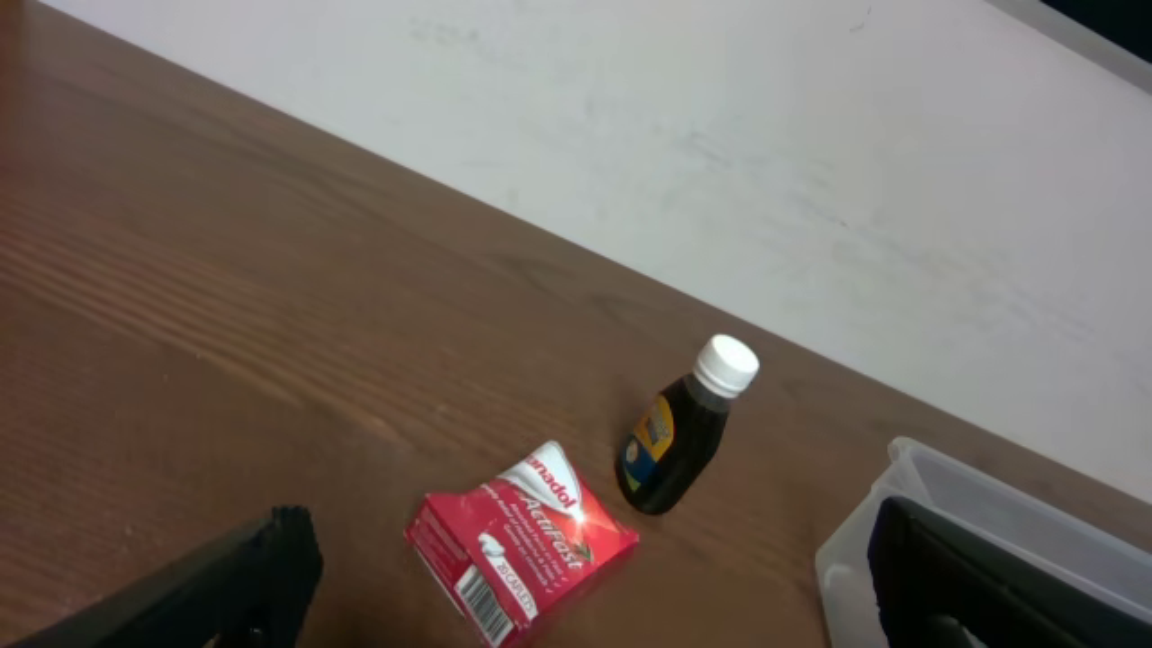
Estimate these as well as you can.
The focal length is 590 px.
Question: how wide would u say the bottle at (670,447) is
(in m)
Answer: 0.041 m

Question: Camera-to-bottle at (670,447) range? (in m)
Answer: 0.324 m

